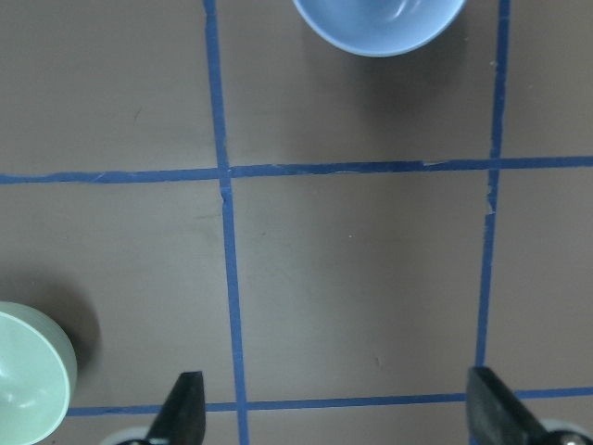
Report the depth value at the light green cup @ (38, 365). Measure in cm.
41.2

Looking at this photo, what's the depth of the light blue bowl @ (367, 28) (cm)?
34.6

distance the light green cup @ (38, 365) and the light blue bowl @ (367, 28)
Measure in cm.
42.9

